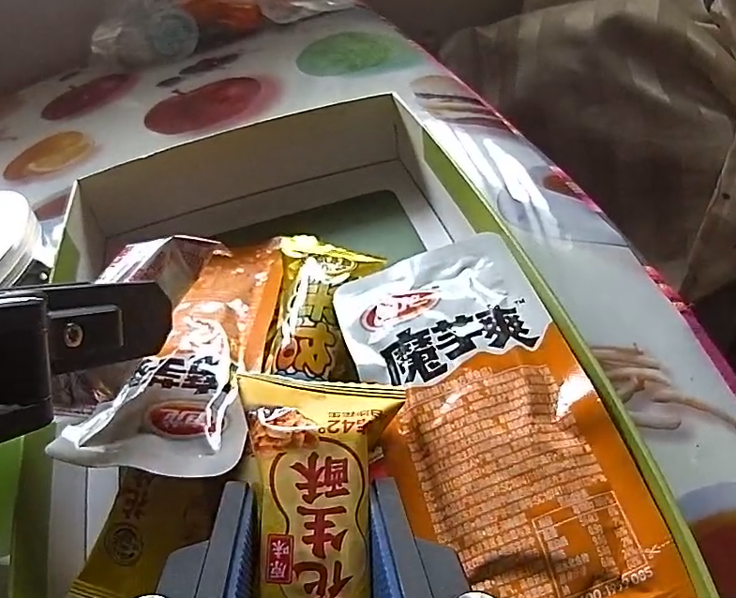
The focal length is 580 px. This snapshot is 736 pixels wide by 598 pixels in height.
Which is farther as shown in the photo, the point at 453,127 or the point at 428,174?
the point at 453,127

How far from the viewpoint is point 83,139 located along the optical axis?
1.184ft

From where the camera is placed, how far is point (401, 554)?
3.46 inches

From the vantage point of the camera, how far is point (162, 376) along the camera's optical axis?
155 mm

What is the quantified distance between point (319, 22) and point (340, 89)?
0.511 feet

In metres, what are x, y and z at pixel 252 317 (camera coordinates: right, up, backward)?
(-0.036, -0.006, -0.177)

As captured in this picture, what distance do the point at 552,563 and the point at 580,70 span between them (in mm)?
506

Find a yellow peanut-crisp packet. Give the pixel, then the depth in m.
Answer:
(312,536), 0.098 m

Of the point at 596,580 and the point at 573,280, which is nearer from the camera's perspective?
the point at 596,580

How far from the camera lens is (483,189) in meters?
0.245

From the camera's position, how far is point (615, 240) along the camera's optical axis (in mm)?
213

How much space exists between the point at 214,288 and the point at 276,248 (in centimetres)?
2.7

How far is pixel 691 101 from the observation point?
0.456 metres

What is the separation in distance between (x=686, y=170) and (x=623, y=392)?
397 mm

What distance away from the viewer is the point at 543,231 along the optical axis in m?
0.221

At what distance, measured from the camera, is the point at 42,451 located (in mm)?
139

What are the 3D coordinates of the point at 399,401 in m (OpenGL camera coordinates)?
(0.007, -0.023, -0.126)

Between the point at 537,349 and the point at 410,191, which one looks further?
the point at 410,191
